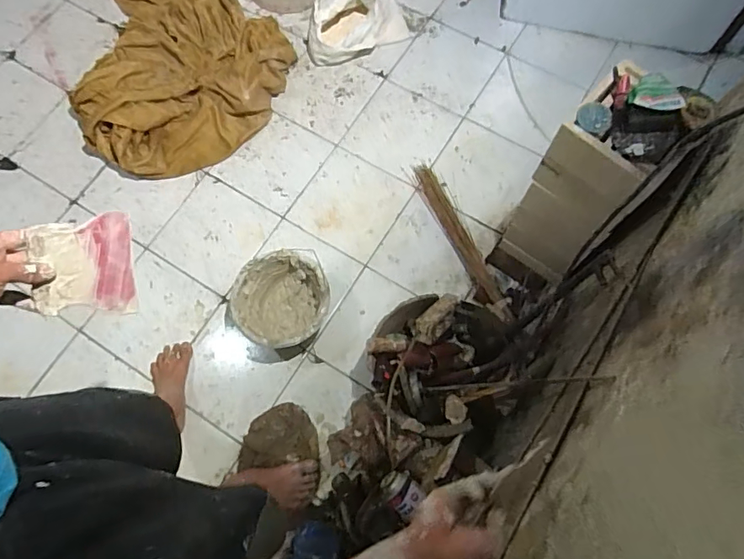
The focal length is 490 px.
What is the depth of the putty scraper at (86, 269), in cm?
57.2
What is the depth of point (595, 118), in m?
0.878
